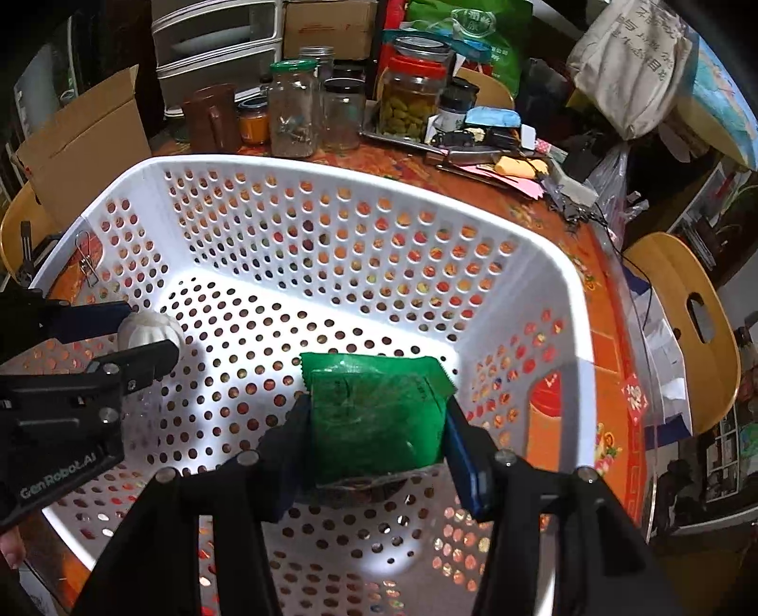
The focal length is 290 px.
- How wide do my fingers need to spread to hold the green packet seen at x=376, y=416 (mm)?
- roughly 51 millimeters
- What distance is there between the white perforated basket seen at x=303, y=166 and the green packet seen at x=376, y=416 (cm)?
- roughly 13.2 centimeters
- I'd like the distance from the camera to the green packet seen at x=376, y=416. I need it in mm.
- roughly 104 millimeters
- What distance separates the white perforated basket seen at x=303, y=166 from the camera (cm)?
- roughly 14.0 centimeters
